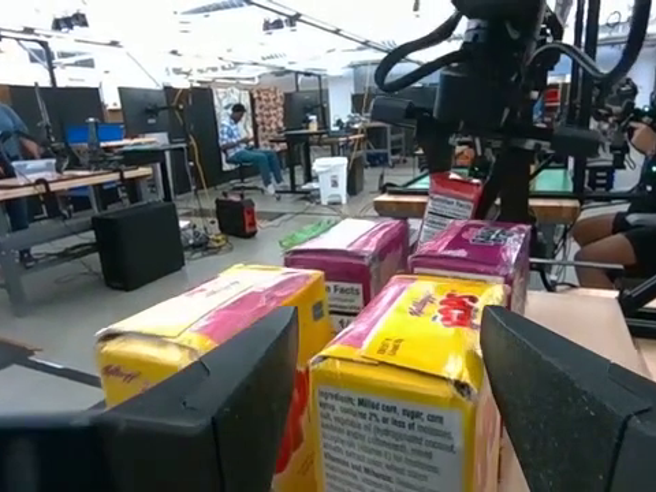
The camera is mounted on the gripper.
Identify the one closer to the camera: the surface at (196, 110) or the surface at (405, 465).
surface at (405, 465)
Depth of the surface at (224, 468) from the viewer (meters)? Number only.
0.06
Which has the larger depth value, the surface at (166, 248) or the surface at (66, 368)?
surface at (166, 248)
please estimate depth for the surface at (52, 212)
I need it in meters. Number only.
3.68
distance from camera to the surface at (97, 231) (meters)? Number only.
3.61
